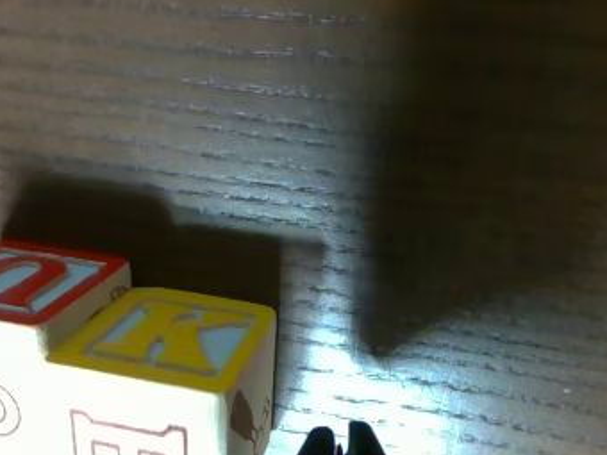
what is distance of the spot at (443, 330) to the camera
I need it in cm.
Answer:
10.3 cm
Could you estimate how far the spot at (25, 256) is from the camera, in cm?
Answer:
11.1 cm
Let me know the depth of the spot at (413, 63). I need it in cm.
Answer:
9.1 cm
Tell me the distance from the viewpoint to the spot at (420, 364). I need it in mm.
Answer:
106 mm
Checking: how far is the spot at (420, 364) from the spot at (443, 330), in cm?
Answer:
0.8 cm
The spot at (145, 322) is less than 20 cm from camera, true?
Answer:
yep
